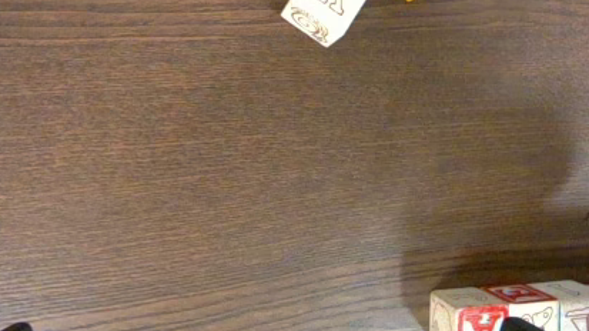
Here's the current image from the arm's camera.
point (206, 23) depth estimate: 24.2 cm.
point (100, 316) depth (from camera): 23.7 cm.
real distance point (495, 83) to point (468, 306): 12.6 cm.
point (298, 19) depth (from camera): 23.7 cm.
